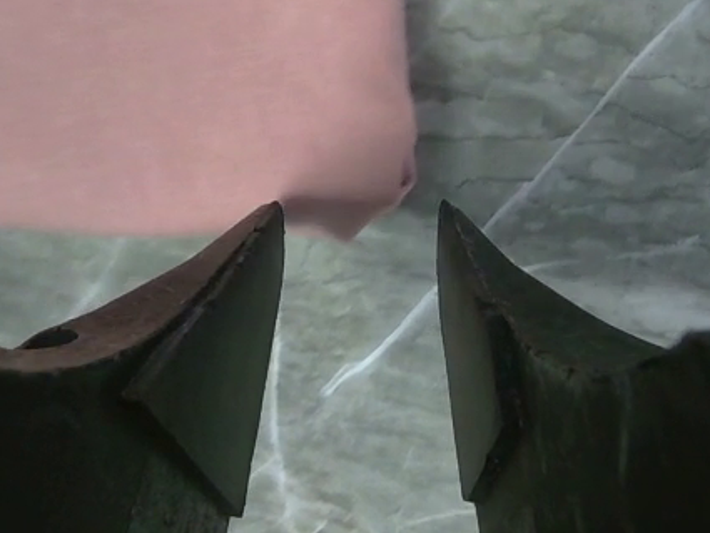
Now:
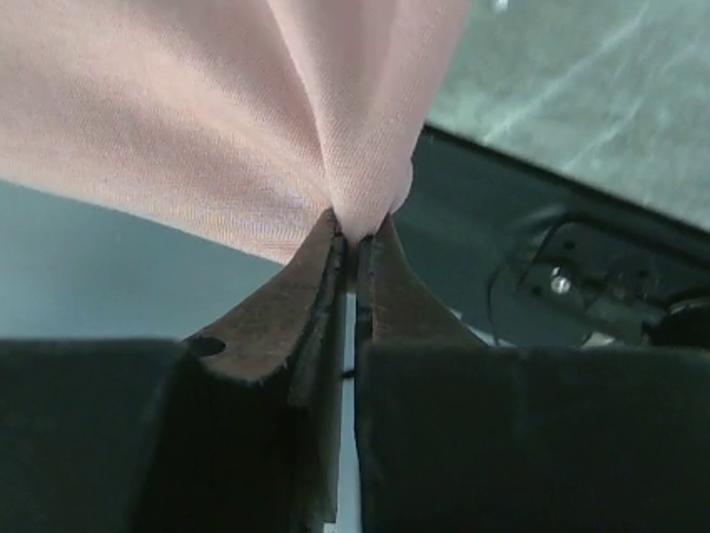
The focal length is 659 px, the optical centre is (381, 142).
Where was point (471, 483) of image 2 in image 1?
on the gripper
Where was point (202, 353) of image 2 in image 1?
on the gripper
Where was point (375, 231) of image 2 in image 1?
on the gripper
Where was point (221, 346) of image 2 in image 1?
on the gripper
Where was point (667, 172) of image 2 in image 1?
out of view
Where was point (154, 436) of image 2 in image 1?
on the gripper
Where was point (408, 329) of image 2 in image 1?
on the gripper
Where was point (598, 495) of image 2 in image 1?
on the gripper
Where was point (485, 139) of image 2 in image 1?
out of view
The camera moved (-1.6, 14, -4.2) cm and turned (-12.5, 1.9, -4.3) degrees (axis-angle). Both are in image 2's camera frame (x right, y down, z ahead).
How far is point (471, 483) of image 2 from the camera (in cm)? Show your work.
Same point in image 1: it moves with the camera, so can't triangulate
Depth: about 3.0 cm
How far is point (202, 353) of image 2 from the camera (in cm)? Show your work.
Same point in image 1: it moves with the camera, so can't triangulate
Depth: about 7.0 cm
